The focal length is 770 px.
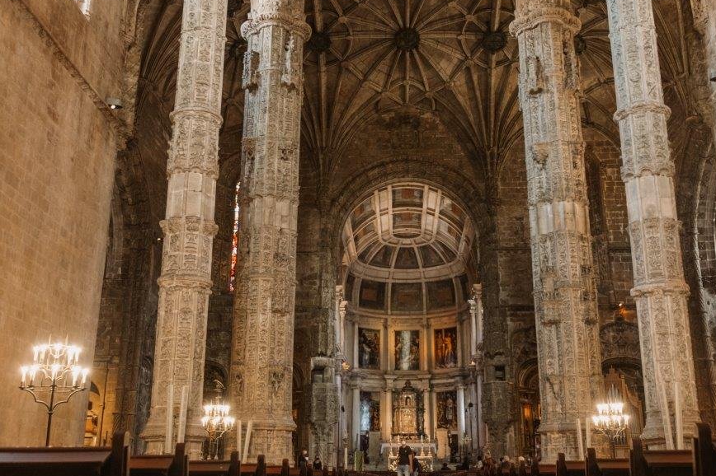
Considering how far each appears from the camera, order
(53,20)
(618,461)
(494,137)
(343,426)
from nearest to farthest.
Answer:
(618,461) < (53,20) < (494,137) < (343,426)

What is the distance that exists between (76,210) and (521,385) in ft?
69.4

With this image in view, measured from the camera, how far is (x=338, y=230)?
3546cm

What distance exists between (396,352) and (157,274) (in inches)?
841

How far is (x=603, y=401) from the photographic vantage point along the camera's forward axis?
17258 millimetres

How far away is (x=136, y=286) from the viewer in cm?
2909

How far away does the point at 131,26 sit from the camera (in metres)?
20.8

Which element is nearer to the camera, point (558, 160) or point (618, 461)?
point (618, 461)

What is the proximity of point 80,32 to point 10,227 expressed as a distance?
533cm

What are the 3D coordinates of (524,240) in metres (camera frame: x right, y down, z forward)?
(7.41, 0.09, 34.24)

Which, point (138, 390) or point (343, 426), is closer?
point (138, 390)

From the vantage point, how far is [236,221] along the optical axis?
3311 cm

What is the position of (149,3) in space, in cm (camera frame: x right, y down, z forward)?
(-698, -788, 2594)

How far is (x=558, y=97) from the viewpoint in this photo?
62.7 ft

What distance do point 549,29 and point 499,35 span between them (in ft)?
43.8

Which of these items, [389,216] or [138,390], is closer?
[138,390]

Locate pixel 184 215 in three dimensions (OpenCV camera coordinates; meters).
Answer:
(-2.69, -0.36, 12.20)

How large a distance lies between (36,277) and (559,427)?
11.5 m

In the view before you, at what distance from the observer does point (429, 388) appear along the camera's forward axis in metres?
47.2

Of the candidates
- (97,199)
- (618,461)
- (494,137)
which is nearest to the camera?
(618,461)

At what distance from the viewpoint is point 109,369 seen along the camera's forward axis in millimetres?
28414

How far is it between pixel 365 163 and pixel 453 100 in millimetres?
5040

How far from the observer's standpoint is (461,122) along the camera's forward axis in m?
35.9
